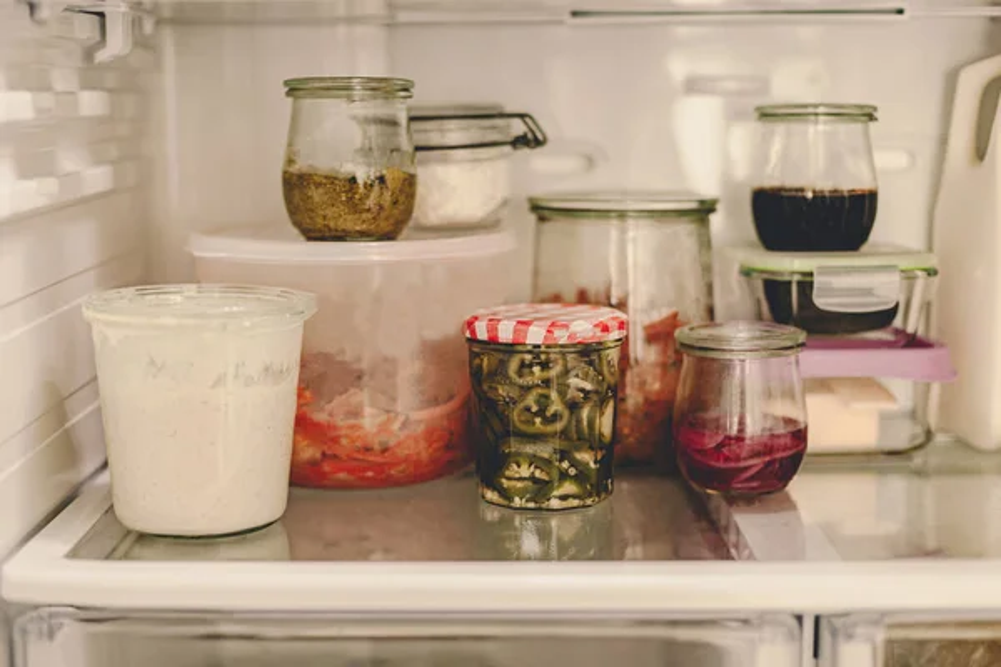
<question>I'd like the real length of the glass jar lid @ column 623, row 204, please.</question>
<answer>10.8 cm</answer>
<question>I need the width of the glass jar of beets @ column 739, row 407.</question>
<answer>6.9 cm</answer>
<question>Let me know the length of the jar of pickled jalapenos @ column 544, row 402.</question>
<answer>10.8 cm</answer>
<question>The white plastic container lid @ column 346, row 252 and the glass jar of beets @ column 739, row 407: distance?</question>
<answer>22.6 cm</answer>
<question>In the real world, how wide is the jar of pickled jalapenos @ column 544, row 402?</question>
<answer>7.4 cm</answer>
